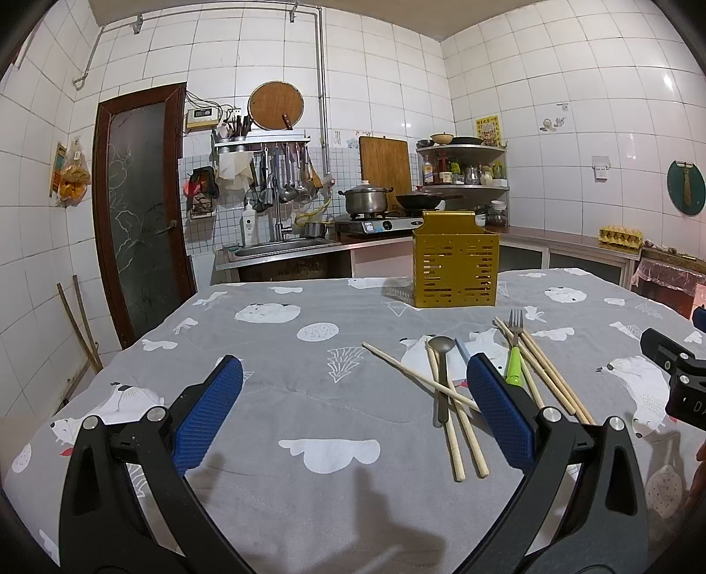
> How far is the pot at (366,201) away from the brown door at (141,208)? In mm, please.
around 1360 mm
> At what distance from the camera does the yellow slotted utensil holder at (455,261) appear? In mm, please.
around 440 mm
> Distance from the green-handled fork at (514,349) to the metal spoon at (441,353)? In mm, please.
around 93 mm
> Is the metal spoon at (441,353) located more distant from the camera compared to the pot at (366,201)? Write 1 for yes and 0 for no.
0
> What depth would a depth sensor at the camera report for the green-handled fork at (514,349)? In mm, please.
around 281 mm
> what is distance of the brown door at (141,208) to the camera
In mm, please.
around 1227 mm
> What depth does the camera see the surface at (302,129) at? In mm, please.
around 1566 mm
